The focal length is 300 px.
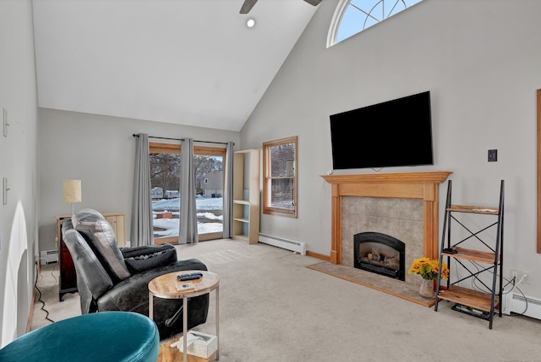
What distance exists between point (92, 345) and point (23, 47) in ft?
8.55

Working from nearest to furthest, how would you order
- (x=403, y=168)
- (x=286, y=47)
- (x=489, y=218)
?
(x=489, y=218) < (x=403, y=168) < (x=286, y=47)

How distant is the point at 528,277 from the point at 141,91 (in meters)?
5.88

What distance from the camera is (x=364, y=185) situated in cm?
430

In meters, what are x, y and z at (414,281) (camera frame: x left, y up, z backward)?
(-1.80, -1.25, -3.75)

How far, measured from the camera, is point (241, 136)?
7.04 m

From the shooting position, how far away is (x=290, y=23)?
515 cm

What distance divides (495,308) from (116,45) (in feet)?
18.8

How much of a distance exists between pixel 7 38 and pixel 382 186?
3.93 metres

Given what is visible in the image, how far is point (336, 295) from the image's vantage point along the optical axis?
11.2ft

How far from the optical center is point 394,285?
12.1 feet

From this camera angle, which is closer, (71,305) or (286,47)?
(71,305)

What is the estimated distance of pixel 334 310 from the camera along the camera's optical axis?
3.03m

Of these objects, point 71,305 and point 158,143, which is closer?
point 71,305

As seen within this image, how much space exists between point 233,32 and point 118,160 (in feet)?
9.84

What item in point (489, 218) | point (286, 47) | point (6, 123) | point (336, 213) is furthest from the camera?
point (286, 47)

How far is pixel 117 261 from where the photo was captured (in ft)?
7.88

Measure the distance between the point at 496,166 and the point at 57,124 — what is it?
6.15m

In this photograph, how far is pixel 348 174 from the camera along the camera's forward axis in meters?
4.54

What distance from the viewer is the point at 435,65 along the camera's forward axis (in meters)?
3.58

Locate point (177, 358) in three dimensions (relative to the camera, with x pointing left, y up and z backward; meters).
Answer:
(0.64, -1.22, -2.08)

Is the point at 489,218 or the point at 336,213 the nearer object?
the point at 489,218

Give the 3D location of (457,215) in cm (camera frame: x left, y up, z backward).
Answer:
(-211, -39, -340)
